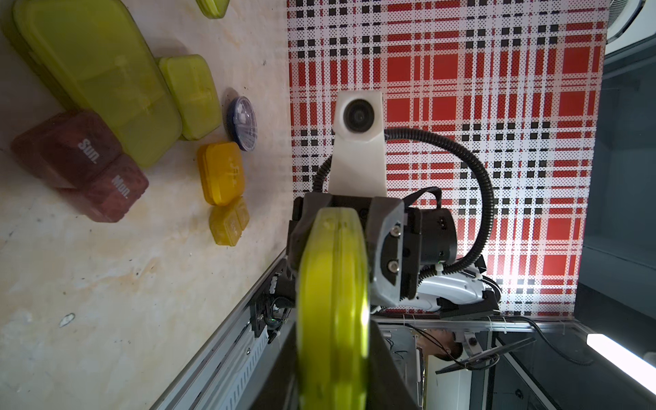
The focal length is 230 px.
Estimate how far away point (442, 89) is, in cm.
71.2
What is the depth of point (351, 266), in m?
0.069
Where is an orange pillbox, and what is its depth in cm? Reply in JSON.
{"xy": [221, 173], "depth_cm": 27.7}
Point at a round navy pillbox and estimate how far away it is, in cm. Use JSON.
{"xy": [243, 122], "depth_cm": 34.2}
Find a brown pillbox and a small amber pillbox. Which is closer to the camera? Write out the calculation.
Brown pillbox: at (82, 163), depth ≈ 13.0 cm
Small amber pillbox: at (228, 221), depth ≈ 29.0 cm
Comparison: 13.0 < 29.0
Answer: brown pillbox
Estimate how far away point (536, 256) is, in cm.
74.5
